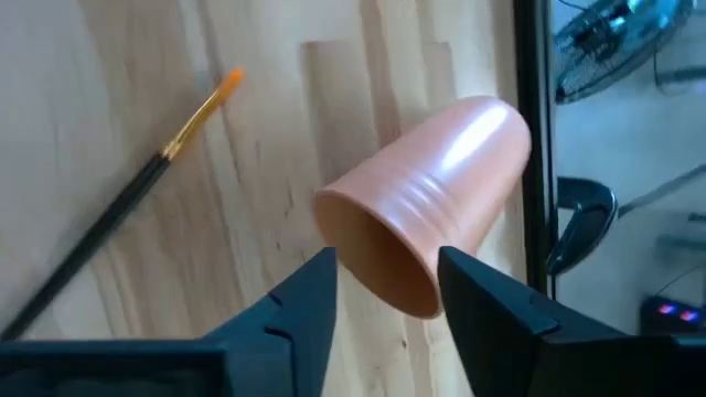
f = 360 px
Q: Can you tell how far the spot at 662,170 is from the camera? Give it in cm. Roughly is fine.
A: Estimated at 250 centimetres.
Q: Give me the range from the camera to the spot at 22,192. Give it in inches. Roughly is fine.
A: It's roughly 6 inches from the lens.
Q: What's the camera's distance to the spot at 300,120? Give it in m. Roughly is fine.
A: The camera is 0.20 metres from the spot at 300,120.
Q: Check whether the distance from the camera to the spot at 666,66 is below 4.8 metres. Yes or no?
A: yes
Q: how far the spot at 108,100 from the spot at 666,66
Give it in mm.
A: Roughly 3068 millimetres in a straight line.
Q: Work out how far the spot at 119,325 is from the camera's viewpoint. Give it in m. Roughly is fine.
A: 0.17 metres from the camera.
